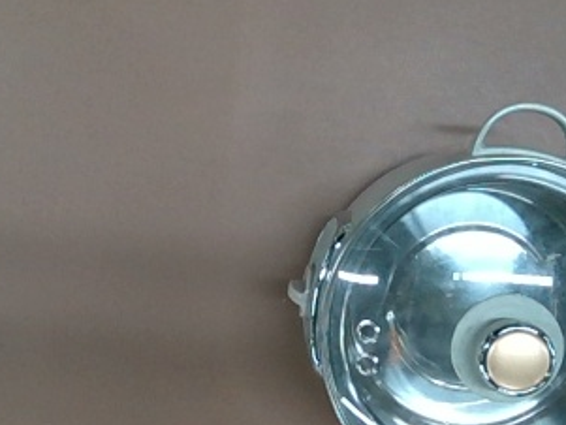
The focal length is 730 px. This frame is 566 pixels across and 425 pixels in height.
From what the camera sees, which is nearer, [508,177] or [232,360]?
[508,177]

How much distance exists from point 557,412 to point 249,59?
14.48 inches

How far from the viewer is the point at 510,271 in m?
0.562

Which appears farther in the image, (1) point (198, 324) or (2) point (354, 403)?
(1) point (198, 324)

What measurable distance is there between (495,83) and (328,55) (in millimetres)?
138

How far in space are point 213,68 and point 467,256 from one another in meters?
0.255

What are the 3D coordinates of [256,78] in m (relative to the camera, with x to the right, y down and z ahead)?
(-0.021, -0.109, 0.603)

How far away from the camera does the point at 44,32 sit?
0.613m

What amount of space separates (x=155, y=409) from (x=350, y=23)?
14.34 inches

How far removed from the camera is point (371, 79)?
59.7cm

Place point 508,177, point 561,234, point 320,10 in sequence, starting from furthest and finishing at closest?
1. point 320,10
2. point 561,234
3. point 508,177

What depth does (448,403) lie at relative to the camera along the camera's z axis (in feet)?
1.824

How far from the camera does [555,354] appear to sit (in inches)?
16.82

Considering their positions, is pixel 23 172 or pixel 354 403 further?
pixel 23 172

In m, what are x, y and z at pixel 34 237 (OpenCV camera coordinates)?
(-0.210, 0.022, 0.625)

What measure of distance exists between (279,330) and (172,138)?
0.184 m

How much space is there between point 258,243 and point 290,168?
0.068 meters

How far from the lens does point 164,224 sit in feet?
2.024

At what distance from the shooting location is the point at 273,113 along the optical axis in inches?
23.80

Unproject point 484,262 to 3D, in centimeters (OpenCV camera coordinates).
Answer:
(15.8, 3.9, 56.3)

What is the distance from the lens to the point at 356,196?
60.5 cm

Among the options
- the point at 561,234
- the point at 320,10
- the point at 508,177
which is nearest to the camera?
the point at 508,177

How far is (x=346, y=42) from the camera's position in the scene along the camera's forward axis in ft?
1.957
